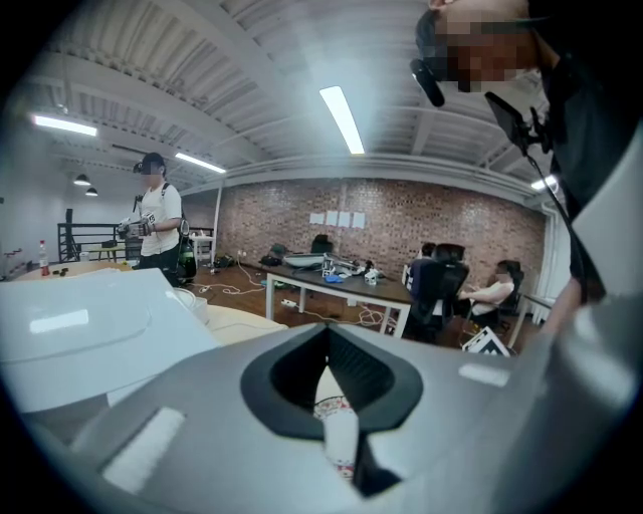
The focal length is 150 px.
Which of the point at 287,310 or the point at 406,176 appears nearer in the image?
the point at 287,310

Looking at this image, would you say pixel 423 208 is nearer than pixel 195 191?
Yes

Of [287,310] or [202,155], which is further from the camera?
[202,155]

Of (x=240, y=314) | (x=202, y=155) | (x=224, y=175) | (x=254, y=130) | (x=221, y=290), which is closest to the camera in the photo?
(x=240, y=314)

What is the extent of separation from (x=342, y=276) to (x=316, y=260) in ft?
0.94

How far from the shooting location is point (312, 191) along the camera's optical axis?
3.13m

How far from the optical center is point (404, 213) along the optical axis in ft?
8.48

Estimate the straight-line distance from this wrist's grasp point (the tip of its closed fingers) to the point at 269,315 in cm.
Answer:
140.3

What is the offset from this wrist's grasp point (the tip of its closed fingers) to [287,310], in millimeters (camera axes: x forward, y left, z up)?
(1875, 498, -777)

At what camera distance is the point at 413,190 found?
2504 mm

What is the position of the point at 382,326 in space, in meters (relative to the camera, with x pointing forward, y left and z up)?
(1.716, -0.737, -0.956)

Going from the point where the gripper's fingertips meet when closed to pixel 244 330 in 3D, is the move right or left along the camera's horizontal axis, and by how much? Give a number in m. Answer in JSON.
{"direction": "left", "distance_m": 0.277}

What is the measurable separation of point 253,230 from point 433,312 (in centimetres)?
394.4

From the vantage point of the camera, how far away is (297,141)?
8.635 ft

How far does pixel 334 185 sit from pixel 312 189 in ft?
1.54

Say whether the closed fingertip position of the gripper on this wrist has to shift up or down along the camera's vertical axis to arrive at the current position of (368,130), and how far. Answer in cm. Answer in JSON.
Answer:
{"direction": "up", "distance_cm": 204.1}

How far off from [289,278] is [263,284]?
1873 millimetres

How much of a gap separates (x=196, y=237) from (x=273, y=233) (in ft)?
6.33

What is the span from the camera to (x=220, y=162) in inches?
131.85

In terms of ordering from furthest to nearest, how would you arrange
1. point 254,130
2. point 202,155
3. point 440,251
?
point 202,155 → point 254,130 → point 440,251

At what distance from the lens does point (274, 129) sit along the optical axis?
2252 mm

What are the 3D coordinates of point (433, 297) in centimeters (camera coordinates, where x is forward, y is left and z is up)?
(124.7, -106.3, -45.5)

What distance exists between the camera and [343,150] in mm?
2794

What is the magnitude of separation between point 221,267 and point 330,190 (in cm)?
313.5

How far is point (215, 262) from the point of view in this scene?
3287 millimetres

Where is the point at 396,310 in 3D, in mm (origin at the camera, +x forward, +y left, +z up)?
(2103, -1115, -920)

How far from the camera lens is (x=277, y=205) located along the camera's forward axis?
11.245ft
